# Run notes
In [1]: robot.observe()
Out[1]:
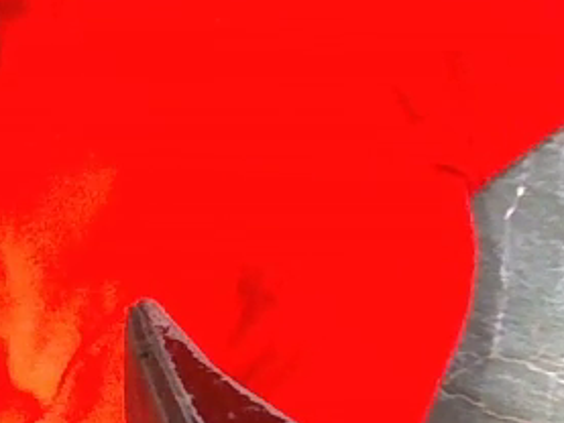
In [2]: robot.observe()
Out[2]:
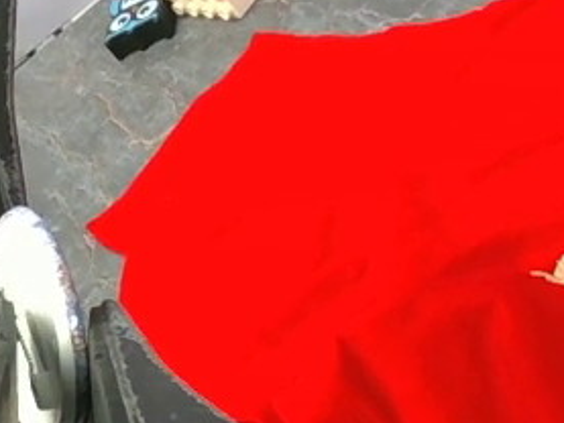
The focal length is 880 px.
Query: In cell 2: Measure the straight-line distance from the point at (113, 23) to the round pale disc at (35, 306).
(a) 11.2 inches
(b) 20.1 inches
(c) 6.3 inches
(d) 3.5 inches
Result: (b)
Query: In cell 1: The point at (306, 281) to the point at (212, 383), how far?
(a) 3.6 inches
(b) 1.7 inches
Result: (a)
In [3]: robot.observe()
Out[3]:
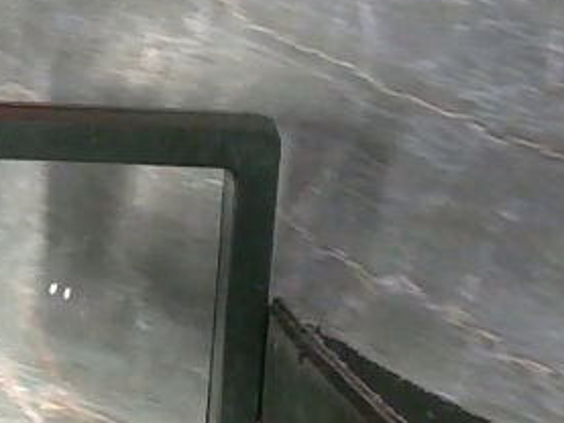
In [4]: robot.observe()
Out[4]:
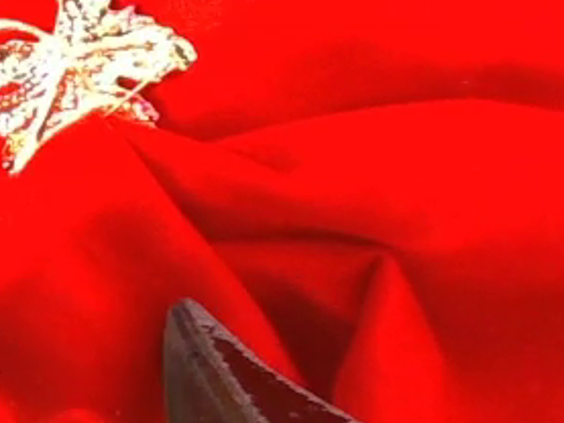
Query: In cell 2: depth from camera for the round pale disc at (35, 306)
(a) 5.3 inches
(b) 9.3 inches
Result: (a)
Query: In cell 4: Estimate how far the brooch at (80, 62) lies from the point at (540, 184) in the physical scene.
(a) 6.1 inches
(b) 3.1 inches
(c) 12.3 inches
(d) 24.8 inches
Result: (b)
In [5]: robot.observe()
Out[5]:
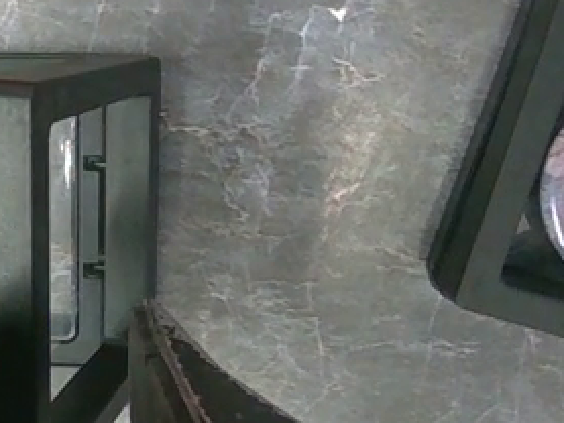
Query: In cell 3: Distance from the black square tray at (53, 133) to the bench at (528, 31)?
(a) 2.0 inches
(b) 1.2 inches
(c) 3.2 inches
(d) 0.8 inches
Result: (c)
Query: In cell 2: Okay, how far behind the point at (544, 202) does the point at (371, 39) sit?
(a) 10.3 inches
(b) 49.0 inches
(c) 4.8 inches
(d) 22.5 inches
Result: (c)
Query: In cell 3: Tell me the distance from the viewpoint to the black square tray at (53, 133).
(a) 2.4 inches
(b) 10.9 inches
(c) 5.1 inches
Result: (c)
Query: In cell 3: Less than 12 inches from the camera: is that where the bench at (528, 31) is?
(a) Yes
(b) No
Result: (a)
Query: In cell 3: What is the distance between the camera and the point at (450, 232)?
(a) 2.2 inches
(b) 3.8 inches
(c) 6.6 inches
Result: (c)
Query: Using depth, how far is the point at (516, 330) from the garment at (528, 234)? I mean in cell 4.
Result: 0.7 inches.
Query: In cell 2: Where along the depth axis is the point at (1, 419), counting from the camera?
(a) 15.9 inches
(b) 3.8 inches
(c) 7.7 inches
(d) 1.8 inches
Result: (b)
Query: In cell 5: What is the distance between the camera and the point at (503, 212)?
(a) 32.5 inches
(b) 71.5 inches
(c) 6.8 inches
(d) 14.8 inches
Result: (c)
